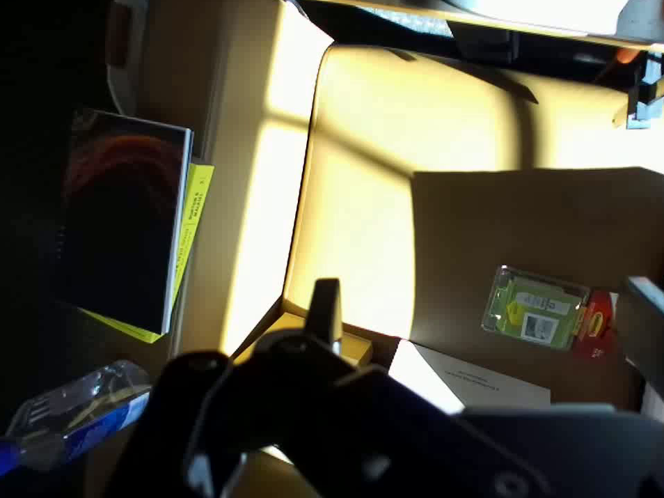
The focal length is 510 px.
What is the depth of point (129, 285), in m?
0.55
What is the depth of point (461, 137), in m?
0.70
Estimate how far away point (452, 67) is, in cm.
72.7
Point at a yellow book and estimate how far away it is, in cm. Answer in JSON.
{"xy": [199, 171], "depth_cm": 53.5}
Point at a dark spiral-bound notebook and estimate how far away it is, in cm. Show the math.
Position in the image: (128, 159)
Edge pixels: (109, 317), (132, 118)
Apparent size = sqrt((132 - 109)**2 + (317 - 118)**2) = 200 px
Physical size ~ 21.9 cm
Distance from the camera = focal length * physical size / apparent size = 510 * 21.9 / 200 = 55.8 cm
